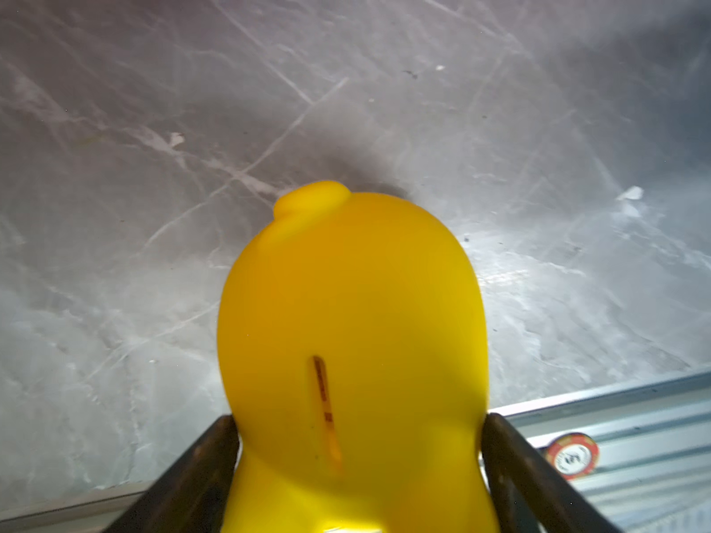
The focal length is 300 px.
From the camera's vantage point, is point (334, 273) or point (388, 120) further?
point (388, 120)

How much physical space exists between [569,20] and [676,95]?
0.070 meters

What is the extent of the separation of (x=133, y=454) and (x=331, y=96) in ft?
0.831

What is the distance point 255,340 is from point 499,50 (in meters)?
0.166

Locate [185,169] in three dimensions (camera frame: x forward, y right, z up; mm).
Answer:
(158, -88, 48)

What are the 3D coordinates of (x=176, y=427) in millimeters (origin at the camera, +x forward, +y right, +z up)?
(205, -120, -101)

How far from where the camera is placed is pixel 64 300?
177 mm

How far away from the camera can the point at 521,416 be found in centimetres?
20.9

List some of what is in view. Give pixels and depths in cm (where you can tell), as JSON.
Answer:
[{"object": "yellow pig", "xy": [351, 300]}, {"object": "counter", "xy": [129, 184], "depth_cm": 15.9}]

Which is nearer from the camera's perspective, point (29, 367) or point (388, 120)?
point (388, 120)

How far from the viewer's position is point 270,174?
0.159m

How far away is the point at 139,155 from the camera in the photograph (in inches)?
6.12

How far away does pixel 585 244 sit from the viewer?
173 millimetres

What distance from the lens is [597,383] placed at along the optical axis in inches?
7.93

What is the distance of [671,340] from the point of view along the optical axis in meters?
0.193

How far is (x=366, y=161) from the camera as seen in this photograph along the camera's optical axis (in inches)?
6.22

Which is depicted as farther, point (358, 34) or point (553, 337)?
point (553, 337)

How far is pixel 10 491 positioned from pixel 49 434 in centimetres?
6.1
